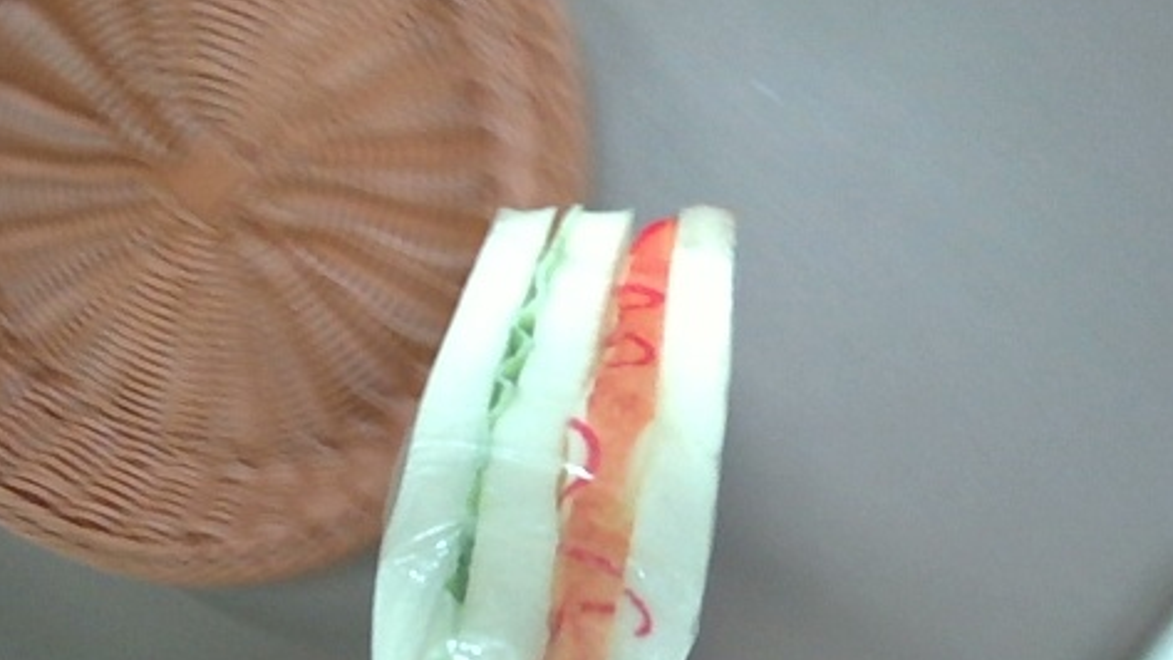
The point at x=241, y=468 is 0.7in above the table.
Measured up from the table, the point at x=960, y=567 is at 0.0in.
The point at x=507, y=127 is 1.2in above the table.
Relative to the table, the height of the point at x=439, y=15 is 0.7in.
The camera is 14.9in above the table.
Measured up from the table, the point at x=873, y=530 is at 0.0in.
